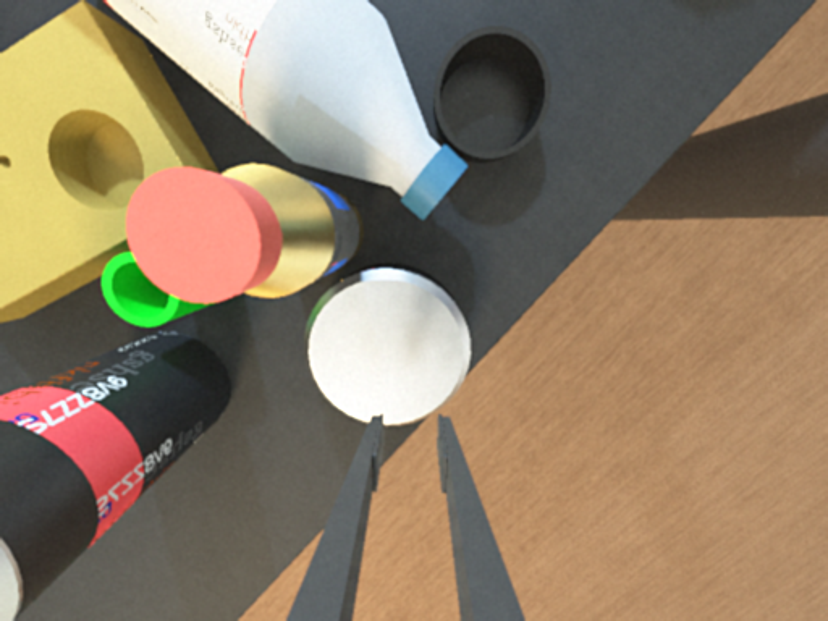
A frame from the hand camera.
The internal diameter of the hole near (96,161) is 4.2 centimetres.
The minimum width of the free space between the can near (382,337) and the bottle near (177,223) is 0.6 centimetres.
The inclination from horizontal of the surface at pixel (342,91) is 27 degrees.
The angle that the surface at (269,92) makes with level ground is 33 degrees.
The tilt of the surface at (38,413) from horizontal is 90 degrees.
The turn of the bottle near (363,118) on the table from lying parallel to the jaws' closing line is 39 degrees.
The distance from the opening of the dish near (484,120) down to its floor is 1.9 centimetres.
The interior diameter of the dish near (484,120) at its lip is 4.7 centimetres.
